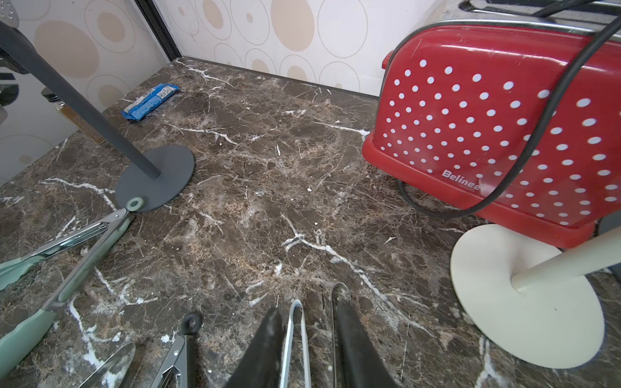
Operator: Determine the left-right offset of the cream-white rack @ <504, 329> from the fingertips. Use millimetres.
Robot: 200 millimeters to the right
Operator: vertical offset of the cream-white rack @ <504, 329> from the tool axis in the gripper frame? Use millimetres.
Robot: 130 millimeters down
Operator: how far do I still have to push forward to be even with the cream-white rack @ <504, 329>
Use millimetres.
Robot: roughly 80 millimeters
